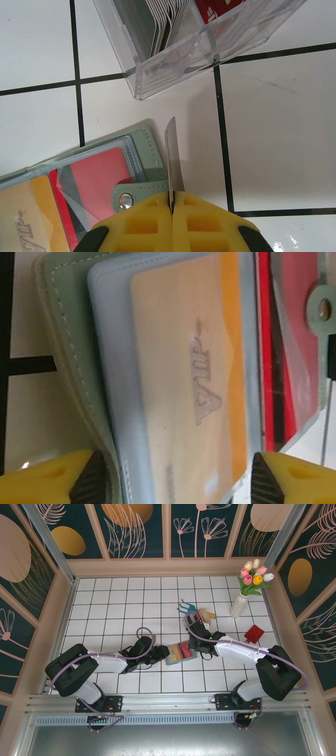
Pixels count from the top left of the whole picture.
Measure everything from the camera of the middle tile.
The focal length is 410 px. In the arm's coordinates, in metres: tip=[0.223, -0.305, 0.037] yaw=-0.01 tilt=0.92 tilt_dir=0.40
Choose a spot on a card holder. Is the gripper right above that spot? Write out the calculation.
Card holder: pixel (60, 339)
Spot straight below the gripper: (134, 451)
Offset right in the picture: about -0.015 m
Offset up in the picture: about 0.031 m
Picture right, in the arm's axes = (cos(yaw), sin(yaw)) = (cos(-0.01), sin(-0.01)) = (1.000, -0.010)
Picture up, in the arm's axes = (-sin(yaw), cos(yaw)) = (0.010, 1.000)
Move = offset right * picture right + offset up * picture up = -0.015 * (1.000, -0.010) + 0.031 * (0.010, 1.000) = (-0.015, 0.031) m
Goal = tip + move = (0.223, -0.305) + (-0.015, 0.031) = (0.208, -0.274) m
Length of the move = sqrt((-0.015)^2 + 0.031^2) = 0.034 m
Lined up (within 0.02 m)? 0.034 >= 0.02, so no
